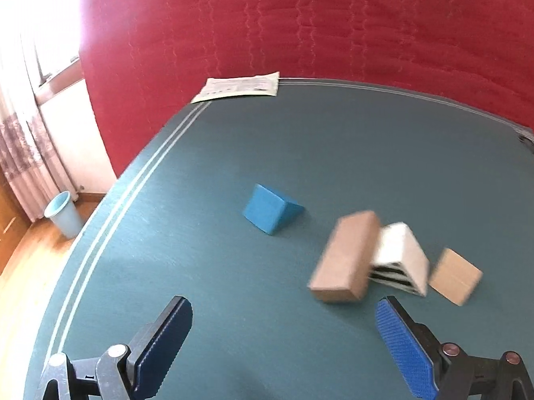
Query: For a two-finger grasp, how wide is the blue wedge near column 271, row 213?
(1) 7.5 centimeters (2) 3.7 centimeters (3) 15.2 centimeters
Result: 2
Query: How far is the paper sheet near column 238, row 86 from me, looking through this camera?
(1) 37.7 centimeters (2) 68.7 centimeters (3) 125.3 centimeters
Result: 1
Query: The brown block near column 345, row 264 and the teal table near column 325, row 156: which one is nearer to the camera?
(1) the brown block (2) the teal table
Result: 1
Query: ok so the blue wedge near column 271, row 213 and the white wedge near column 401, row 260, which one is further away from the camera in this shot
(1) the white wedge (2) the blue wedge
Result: 2
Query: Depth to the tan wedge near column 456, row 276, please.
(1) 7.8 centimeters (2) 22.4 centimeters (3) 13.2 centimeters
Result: 3
